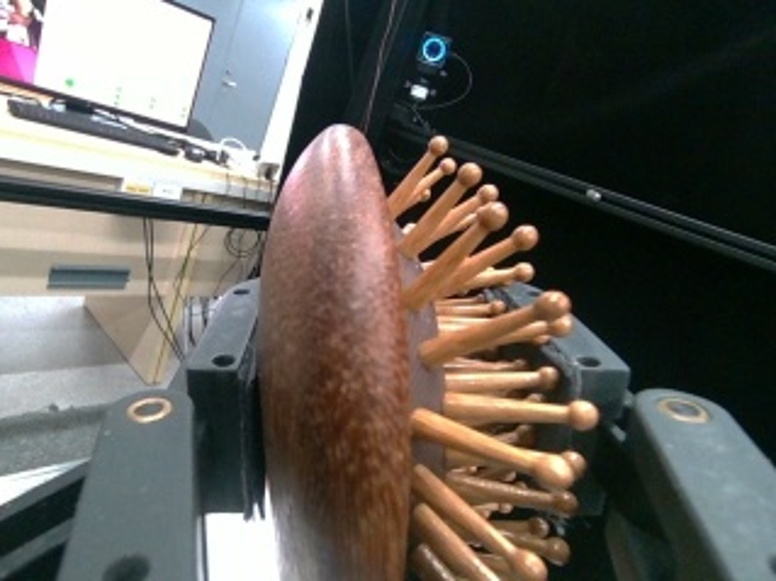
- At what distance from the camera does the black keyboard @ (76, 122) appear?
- 1.392 m.
